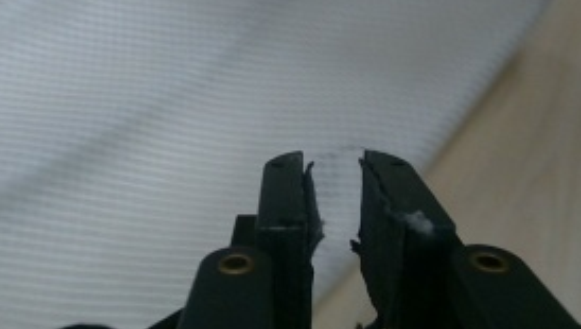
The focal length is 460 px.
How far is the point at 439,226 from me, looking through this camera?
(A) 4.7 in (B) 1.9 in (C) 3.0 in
C
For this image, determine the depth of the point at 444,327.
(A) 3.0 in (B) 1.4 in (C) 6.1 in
A
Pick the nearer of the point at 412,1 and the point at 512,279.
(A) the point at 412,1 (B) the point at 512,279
B
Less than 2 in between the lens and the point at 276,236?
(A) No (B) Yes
A
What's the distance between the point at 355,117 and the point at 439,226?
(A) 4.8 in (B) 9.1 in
A
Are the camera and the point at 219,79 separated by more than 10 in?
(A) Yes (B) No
B
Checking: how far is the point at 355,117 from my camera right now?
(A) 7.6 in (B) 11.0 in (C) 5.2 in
A
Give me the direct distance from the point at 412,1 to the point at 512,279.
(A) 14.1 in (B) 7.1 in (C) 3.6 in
B
